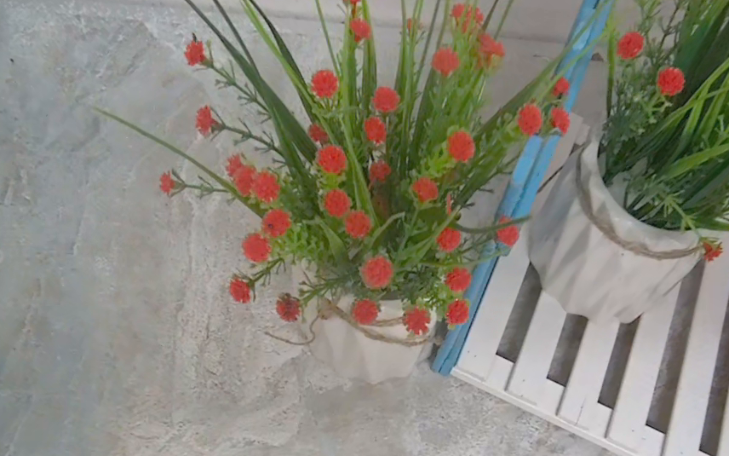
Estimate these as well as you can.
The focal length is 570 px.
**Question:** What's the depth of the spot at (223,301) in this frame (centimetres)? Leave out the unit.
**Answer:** 34.9

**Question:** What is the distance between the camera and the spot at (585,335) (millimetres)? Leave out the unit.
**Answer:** 332

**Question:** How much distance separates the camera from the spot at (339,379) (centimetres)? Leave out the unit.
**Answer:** 32.5

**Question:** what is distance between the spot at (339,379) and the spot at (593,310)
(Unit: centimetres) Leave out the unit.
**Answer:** 15.6

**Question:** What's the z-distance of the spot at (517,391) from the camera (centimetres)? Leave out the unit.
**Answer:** 31.4

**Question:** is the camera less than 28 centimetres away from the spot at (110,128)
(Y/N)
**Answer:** N

